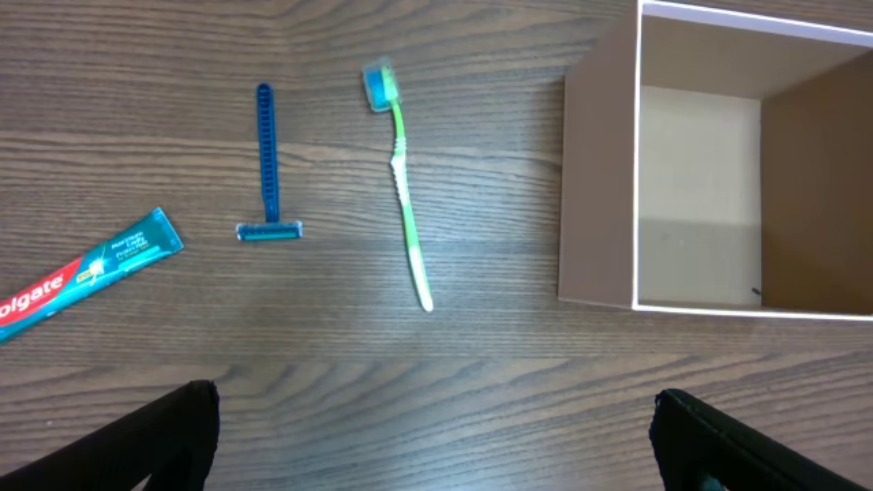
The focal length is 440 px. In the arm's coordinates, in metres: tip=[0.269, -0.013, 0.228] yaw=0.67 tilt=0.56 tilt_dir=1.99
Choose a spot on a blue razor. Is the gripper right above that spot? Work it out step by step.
Blue razor: at (274, 231)
Going straight down, the gripper lands at: (386, 317)
Offset right in the image ≈ -0.079 m
Offset up in the image ≈ 0.060 m
Image right, in the arm's axes = (cos(yaw), sin(yaw)) = (cos(0.67), sin(0.67)) = (0.784, 0.621)
Image up, in the arm's axes = (-sin(yaw), cos(yaw)) = (-0.621, 0.784)
Move = offset right * image right + offset up * image up = -0.079 * (0.784, 0.621) + 0.060 * (-0.621, 0.784) = (-0.099, -0.002) m
Goal = tip + move = (0.269, -0.013) + (-0.099, -0.002) = (0.170, -0.015) m
Distance to move = sqrt((-0.099)^2 + (-0.002)^2) = 0.099 m
Lined up (within 0.02 m)? 0.099 >= 0.02, so no
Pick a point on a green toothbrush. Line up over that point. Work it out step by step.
Green toothbrush: at (379, 82)
Going straight down, the gripper lands at: (386, 317)
Offset right in the image ≈ -0.010 m
Offset up in the image ≈ 0.173 m
Image right, in the arm's axes = (cos(yaw), sin(yaw)) = (cos(0.67), sin(0.67)) = (0.784, 0.621)
Image up, in the arm's axes = (-sin(yaw), cos(yaw)) = (-0.621, 0.784)
Move = offset right * image right + offset up * image up = -0.010 * (0.784, 0.621) + 0.173 * (-0.621, 0.784) = (-0.115, 0.129) m
Goal = tip + move = (0.269, -0.013) + (-0.115, 0.129) = (0.154, 0.116) m
Distance to move = sqrt((-0.115)^2 + 0.129^2) = 0.173 m
Already lined up (within 0.02 m)? 0.173 >= 0.02, so no
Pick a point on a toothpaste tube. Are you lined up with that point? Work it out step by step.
Toothpaste tube: at (146, 243)
Going straight down, the gripper lands at: (386, 317)
Offset right in the image ≈ -0.163 m
Offset up in the image ≈ 0.050 m
Image right, in the arm's axes = (cos(yaw), sin(yaw)) = (cos(0.67), sin(0.67)) = (0.784, 0.621)
Image up, in the arm's axes = (-sin(yaw), cos(yaw)) = (-0.621, 0.784)
Move = offset right * image right + offset up * image up = -0.163 * (0.784, 0.621) + 0.050 * (-0.621, 0.784) = (-0.159, -0.062) m
Goal = tip + move = (0.269, -0.013) + (-0.159, -0.062) = (0.110, -0.075) m
Distance to move = sqrt((-0.159)^2 + (-0.062)^2) = 0.171 m
Lined up (within 0.02 m)? 0.171 >= 0.02, so no
